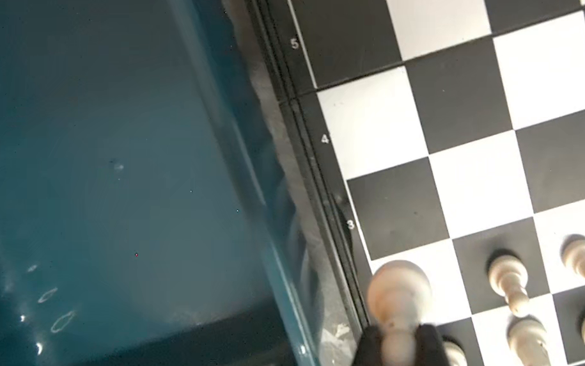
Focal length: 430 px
distance from the point at <7, 199> to the white pawn located at <398, 292>?
A. 17.3in B. 7.9in C. 3.6in
-> B.
distance from the empty dark blue tray located at <35, 125> to the point at <293, 340>?
A. 1.5in B. 3.7in C. 2.4in D. 5.9in
-> D.
distance from the point at <114, 57> to the point at <341, 231>?
A. 3.1in B. 4.7in C. 6.9in
-> B.
distance from the point at <180, 2> to the point at <331, 226>?
A. 7.5in B. 3.9in C. 2.0in D. 1.1in
-> B.
depth of the white pawn located at <398, 292>
A. 2.5in B. 3.9in C. 6.2in
-> B.
What is the distance between the camera and the empty dark blue tray located at <35, 125>?
A. 13.0in B. 8.7in
-> B.
